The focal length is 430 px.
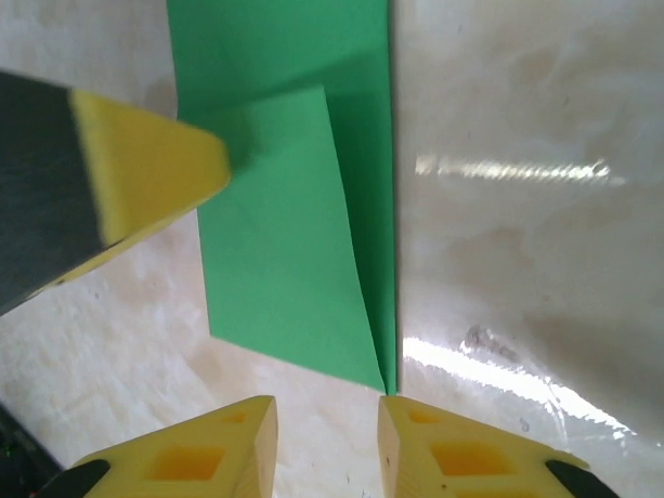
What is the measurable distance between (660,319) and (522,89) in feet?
0.19

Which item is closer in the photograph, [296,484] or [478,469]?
[478,469]

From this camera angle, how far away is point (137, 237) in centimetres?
10.0

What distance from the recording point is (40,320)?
12.57 inches

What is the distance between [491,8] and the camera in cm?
9.9

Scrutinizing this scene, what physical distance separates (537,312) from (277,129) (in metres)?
0.10

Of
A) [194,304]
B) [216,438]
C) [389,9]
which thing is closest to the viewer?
[216,438]

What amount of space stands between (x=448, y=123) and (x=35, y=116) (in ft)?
0.31

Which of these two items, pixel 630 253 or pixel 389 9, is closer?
pixel 630 253

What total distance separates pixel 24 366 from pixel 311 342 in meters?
0.35

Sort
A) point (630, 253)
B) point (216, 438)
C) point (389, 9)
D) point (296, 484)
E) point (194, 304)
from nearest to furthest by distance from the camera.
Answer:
point (216, 438), point (630, 253), point (389, 9), point (296, 484), point (194, 304)

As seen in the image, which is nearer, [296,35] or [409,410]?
[409,410]

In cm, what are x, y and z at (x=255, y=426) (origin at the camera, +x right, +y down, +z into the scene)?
(-1.4, 3.1, 7.4)

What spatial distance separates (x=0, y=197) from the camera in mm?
83

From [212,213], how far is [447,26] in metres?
0.11

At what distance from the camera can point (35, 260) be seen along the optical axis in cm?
8.7

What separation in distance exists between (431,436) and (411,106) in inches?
3.25

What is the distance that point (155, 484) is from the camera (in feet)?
0.19

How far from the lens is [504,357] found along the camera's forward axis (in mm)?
111

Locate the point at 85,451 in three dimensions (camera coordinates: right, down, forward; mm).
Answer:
(-187, 154, 314)

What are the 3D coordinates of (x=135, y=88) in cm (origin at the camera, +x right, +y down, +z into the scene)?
(-8.8, -7.2, 19.0)

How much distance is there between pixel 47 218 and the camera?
8.6cm

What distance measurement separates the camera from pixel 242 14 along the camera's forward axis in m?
0.14
